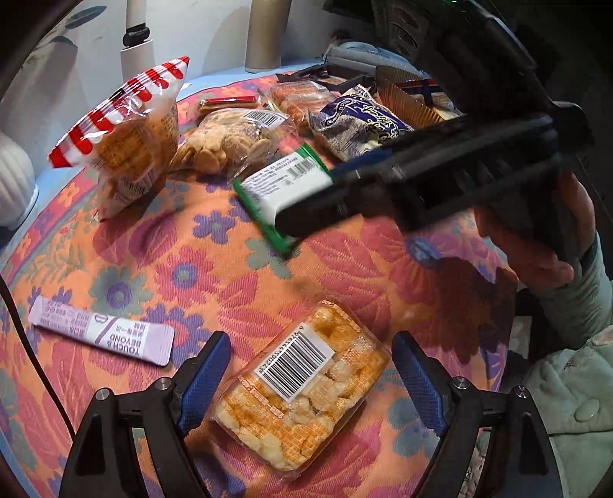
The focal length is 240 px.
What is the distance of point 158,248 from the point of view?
0.14m

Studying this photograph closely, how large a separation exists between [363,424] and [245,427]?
7.2 centimetres

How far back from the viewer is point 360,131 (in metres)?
0.18

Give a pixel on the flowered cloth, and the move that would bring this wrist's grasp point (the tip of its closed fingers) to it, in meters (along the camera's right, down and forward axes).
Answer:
(215, 276), offset (-0.056, -0.032, 0.007)

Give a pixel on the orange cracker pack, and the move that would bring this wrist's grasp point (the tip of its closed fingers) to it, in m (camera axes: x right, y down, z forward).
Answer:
(303,387), offset (-0.002, 0.015, -0.039)

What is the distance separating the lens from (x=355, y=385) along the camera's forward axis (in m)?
0.10

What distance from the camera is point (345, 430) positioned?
11.1cm

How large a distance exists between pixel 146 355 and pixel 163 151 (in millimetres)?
132

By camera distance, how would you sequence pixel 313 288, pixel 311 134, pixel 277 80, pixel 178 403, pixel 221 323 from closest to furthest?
pixel 178 403, pixel 221 323, pixel 313 288, pixel 311 134, pixel 277 80

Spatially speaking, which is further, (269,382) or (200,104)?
(200,104)

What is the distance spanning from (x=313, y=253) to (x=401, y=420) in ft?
0.41

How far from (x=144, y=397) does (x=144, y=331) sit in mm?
59

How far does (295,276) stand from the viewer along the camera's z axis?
147 millimetres

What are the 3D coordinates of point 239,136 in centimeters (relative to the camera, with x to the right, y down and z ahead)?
(-5.0, -9.9, 14.9)

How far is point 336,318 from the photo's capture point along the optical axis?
0.359ft

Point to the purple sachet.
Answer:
(104, 328)

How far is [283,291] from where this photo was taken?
0.465 ft

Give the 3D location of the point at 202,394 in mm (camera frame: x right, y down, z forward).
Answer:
(-41, 48, 77)

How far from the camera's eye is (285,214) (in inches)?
4.36

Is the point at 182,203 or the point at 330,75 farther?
the point at 330,75
